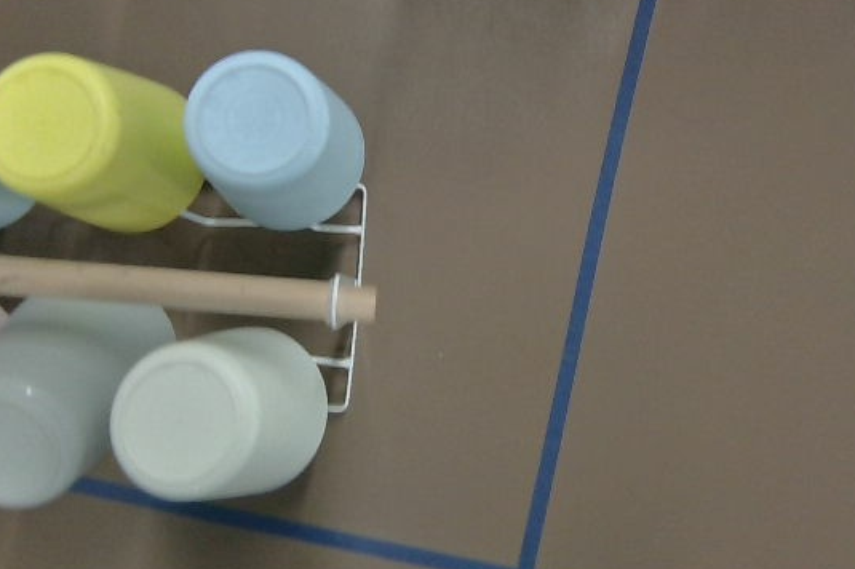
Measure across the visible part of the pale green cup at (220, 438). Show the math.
True size ≈ 6.2 cm
Edge pixels: (207, 335), (228, 498)
Apparent size = √((228 − 207)² + (498 − 335)²) = 164 px
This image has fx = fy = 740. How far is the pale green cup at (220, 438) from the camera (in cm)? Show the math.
Distance = focal length × true size ÷ apparent size = 740 × 6.2 ÷ 164 = 28.0 cm
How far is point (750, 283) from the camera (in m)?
0.449
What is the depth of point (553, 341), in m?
0.440
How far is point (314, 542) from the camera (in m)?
0.422
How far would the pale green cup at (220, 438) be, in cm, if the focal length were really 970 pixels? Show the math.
Distance = focal length × true size ÷ apparent size = 970 × 6.2 ÷ 164 = 36.7 cm
